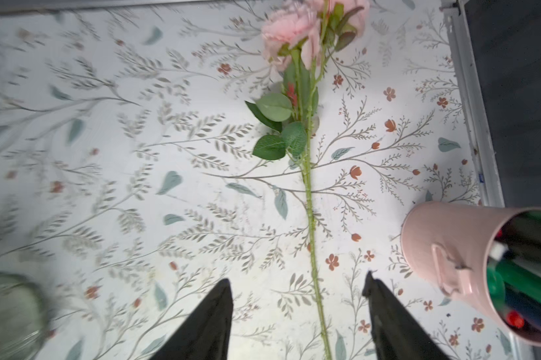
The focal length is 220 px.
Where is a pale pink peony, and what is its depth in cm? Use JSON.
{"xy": [292, 24], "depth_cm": 21.4}
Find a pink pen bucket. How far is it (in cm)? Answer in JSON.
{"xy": [448, 233], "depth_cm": 20.8}
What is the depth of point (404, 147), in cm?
28.6
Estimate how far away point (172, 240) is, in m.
0.250
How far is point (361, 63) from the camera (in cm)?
29.1
